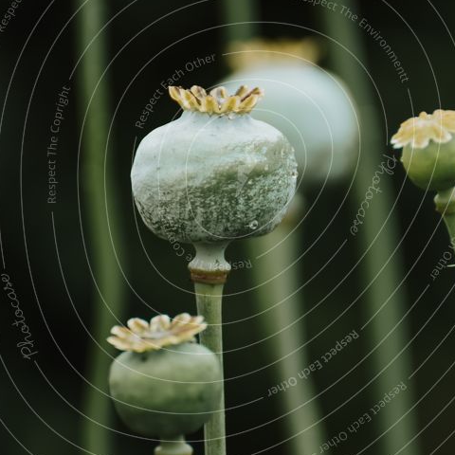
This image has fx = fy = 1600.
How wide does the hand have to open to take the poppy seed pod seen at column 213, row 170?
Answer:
0.037 m.
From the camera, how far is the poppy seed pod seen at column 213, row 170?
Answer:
0.361 m.
